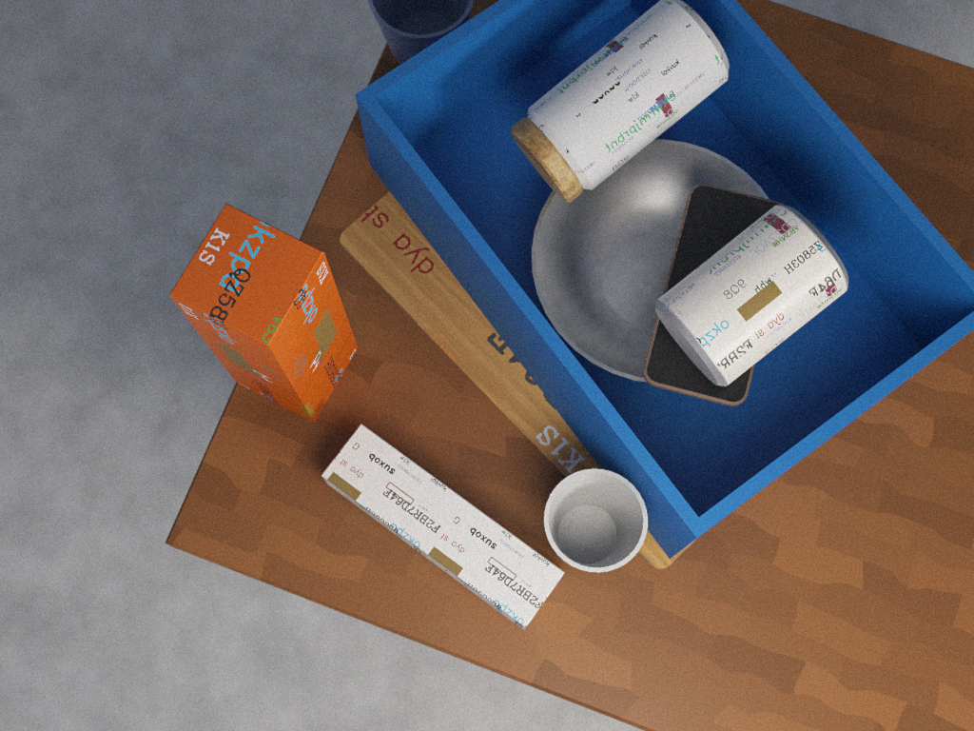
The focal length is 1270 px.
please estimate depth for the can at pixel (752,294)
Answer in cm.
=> 82 cm
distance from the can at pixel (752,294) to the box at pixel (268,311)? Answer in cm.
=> 31 cm
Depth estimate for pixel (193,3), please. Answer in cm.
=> 173 cm
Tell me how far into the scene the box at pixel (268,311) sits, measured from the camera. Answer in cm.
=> 75 cm
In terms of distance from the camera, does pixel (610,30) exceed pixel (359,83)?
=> no
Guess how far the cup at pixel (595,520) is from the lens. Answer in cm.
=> 92 cm
